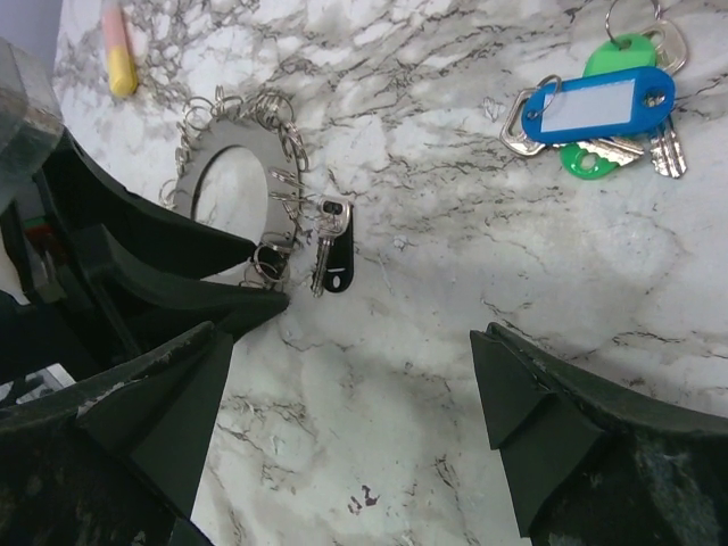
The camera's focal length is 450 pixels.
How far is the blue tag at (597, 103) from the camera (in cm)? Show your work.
Real size ≈ 2.2 cm
Opposite edges: (593, 76), (604, 137)
Apparent size = √((604 − 593)² + (137 − 76)²) = 62 px
Depth = focal length × real size ÷ apparent size = 450 × 2.2 ÷ 62 = 16.0 cm
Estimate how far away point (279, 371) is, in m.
0.255
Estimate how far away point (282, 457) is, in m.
0.250
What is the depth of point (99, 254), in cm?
14.3
